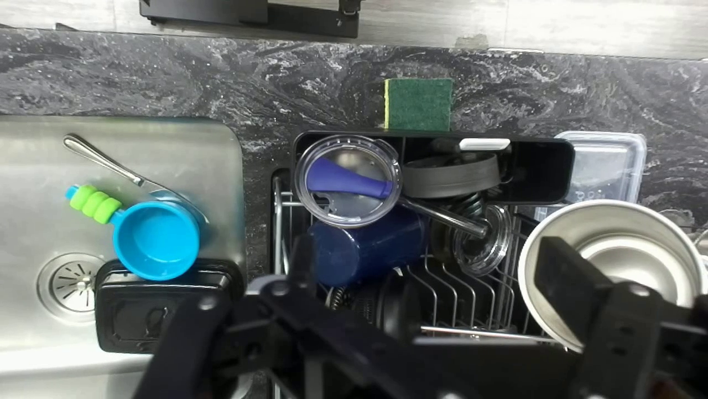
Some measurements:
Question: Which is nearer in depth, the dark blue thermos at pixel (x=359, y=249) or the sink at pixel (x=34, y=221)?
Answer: The dark blue thermos.

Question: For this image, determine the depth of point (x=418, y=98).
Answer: 492 mm.

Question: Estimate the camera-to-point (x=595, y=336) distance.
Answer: 89 mm.

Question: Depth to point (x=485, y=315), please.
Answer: 514 mm.

